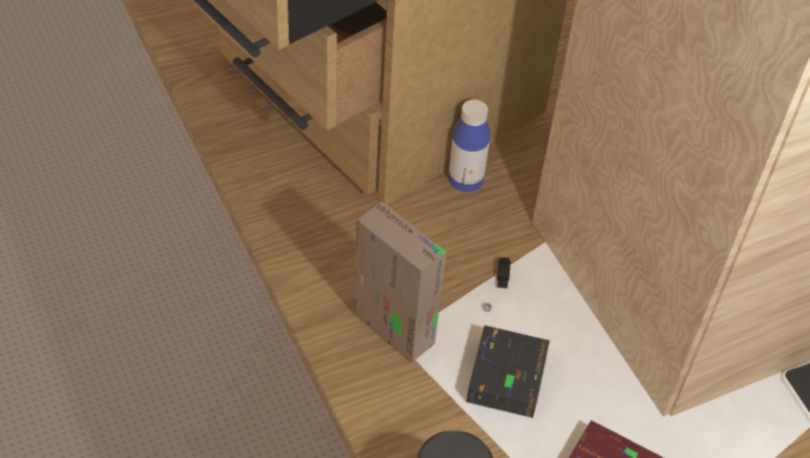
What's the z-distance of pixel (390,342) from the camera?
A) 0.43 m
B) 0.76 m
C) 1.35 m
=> C
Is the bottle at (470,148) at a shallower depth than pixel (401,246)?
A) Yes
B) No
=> B
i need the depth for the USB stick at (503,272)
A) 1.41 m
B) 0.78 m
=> A
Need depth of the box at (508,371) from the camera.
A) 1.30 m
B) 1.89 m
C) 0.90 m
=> A
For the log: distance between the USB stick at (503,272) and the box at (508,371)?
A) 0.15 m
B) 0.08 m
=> A
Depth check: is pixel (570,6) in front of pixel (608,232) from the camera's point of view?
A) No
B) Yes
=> A
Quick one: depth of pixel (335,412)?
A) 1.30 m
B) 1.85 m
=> A
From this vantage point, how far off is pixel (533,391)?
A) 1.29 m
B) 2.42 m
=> A
